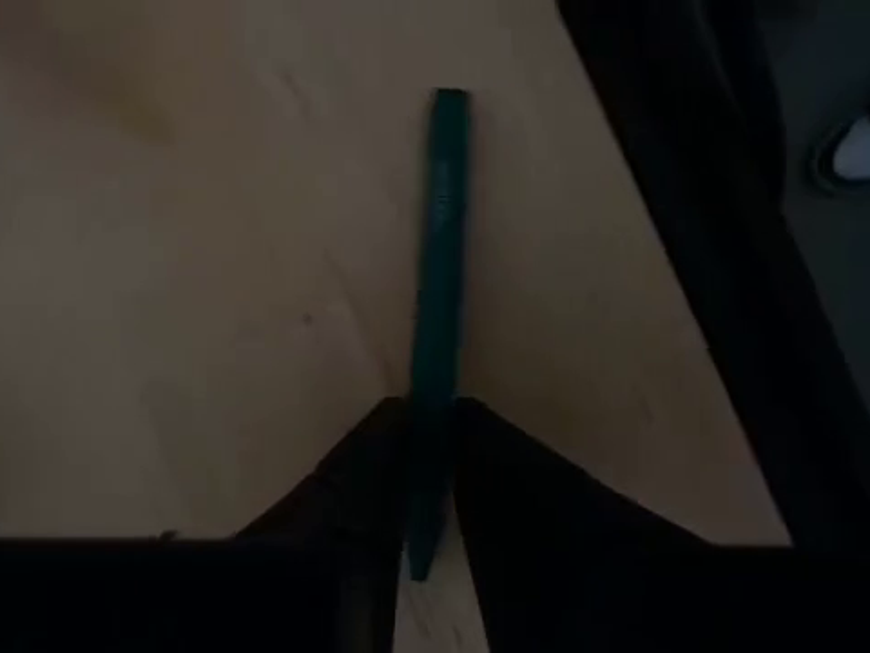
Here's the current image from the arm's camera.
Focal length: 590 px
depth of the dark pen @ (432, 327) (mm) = 99
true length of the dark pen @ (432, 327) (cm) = 8
